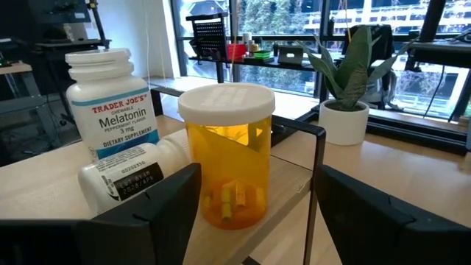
Which piece, right or left, would the thin black post at pixel (x=319, y=153) land in if the picture were sliced top to bottom at a point between the thin black post at pixel (x=319, y=153) and the small white bottle at pixel (x=132, y=177)?
[A] left
[B] right
Answer: B
Wedging a spacer between the small white bottle at pixel (x=132, y=177) and the thin black post at pixel (x=319, y=153), should it be placed just left or right of the thin black post at pixel (x=319, y=153) in the image?
[A] left
[B] right
Answer: A
